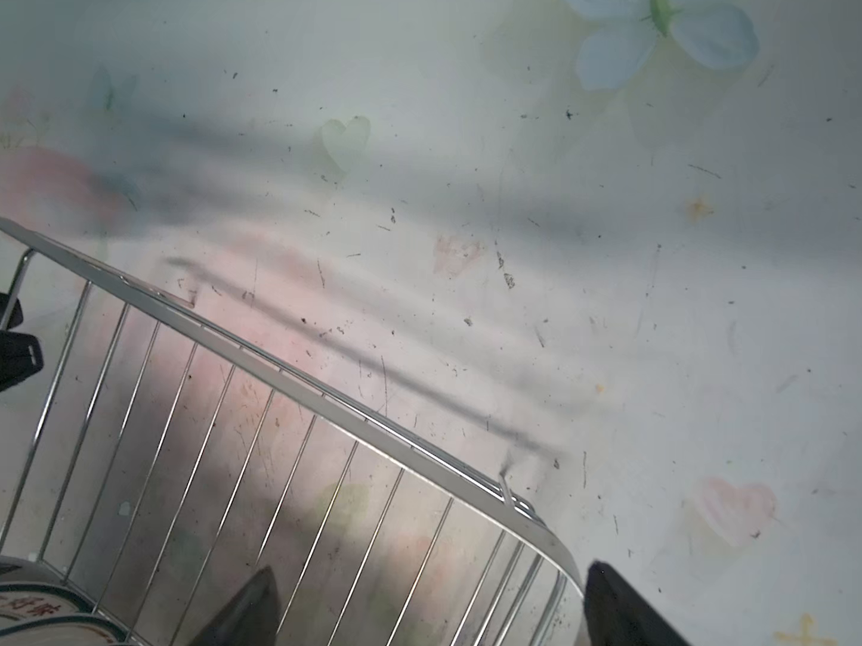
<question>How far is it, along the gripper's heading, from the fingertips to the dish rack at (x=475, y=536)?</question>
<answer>~10.6 cm.</answer>
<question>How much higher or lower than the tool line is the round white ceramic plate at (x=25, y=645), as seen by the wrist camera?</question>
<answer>12.0 cm down.</answer>
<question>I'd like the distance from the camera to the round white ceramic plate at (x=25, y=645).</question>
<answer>~19.8 cm.</answer>
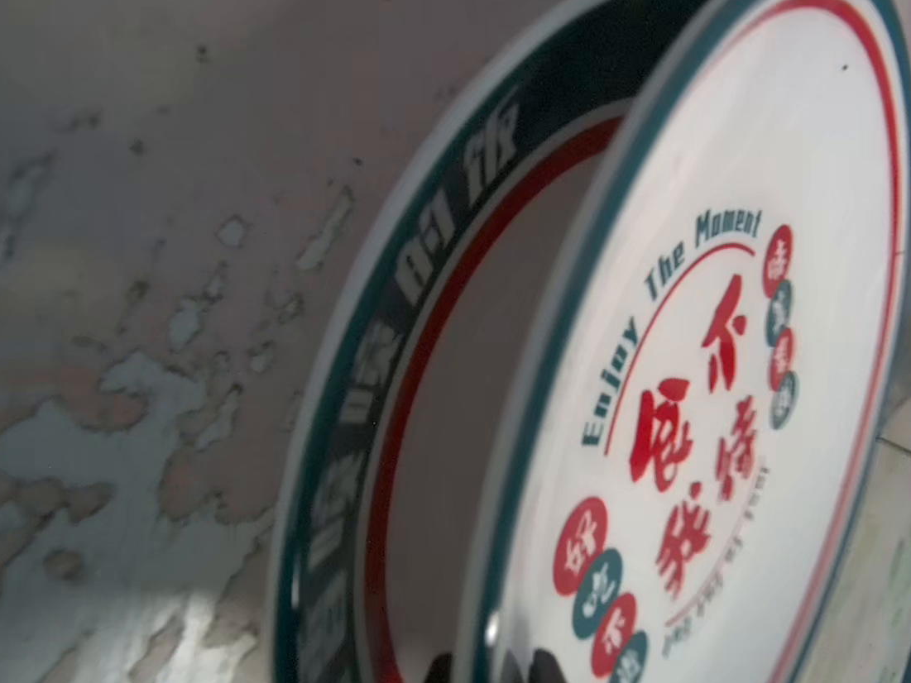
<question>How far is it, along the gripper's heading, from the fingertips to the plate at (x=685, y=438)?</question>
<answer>~6.3 cm.</answer>
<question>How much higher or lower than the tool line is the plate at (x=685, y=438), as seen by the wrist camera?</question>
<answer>0.1 cm up.</answer>
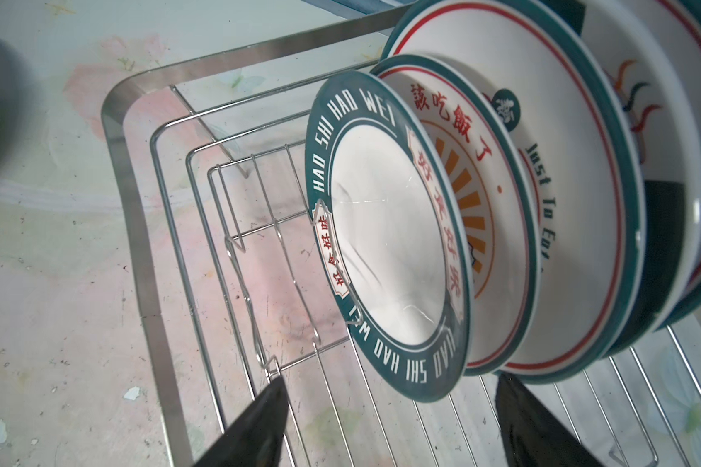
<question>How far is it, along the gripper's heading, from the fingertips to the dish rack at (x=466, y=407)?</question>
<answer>~10.0 cm.</answer>
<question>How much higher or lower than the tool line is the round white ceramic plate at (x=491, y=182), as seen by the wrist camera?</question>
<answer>5.1 cm up.</answer>
